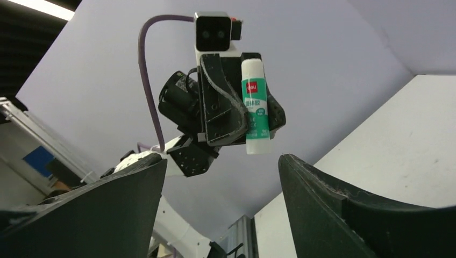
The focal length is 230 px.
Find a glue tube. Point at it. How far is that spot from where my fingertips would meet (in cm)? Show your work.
Where the fingertips would meet: at (221, 157), depth ≈ 14.9 cm
Glue tube: at (254, 80), depth ≈ 18.0 cm
Forward = object depth - fingertip depth = 18.0 - 14.9 = 3.1 cm
Right of the fingertips ≈ 2.4 cm
Down from the fingertips ≈ -5.5 cm
Total distance = sqrt(forward^2 + right^2 + down^2) = sqrt(3.1^2 + 2.4^2 + (-5.5)^2) = 6.8 cm
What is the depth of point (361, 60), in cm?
74.4
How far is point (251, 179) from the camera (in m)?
0.861
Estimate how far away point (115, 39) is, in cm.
74.3
